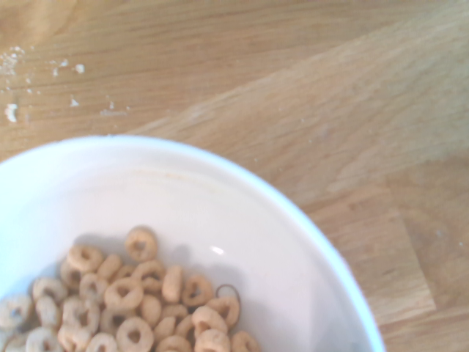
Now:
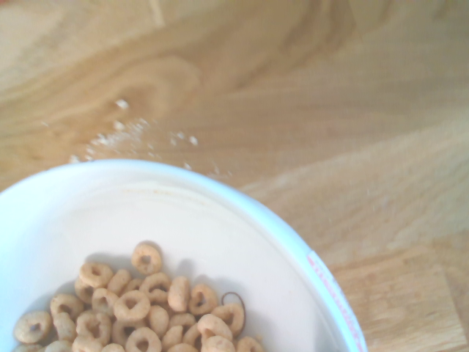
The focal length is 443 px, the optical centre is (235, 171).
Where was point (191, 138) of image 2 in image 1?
[77, 65]
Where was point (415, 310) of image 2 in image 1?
[366, 269]
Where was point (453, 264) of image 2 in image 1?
[414, 206]
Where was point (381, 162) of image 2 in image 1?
[318, 80]
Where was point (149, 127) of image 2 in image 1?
[25, 56]
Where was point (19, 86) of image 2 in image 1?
out of view
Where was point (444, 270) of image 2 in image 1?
[402, 214]
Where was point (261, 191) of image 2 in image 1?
[168, 128]
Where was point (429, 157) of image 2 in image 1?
[380, 68]
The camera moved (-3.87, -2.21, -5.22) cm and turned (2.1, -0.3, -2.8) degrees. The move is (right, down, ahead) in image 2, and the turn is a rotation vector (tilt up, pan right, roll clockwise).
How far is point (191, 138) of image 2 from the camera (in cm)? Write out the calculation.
In image 1: (77, 65)
Lens distortion: small
Without the rotation = (77, 65) rotated by (-2.1, 0.3, 2.8) degrees = (86, 75)
Disparity in x = 86 - 191 = -105 px
Pixels from centre = 86 - 235 = -149 px
Depth = (focal length * move right - pixels from centre * move ahead) / disparity = (443 * (-3.87) - (-149) * (-5.22)) / (-105) = (-1714.41 - 777.78) / (-105) = -2492.19 / (-105) = 23.7 cm
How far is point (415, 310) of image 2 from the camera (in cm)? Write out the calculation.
In image 1: (366, 269)
Lens distortion: small
Without the rotation = (366, 269) rotated by (-2.1, 0.3, 2.8) degrees = (364, 293)
Disparity in x = 364 - 415 = -51 px
Pixels from centre = 364 - 235 = 129 px
Depth = (focal length * move right - pixels from centre * move ahead) / disparity = (443 * (-3.87) - 129 * (-5.22)) / (-51) = (-1714.41 - (-673.38)) / (-51) = -1041.03 / (-51) = 20.4 cm
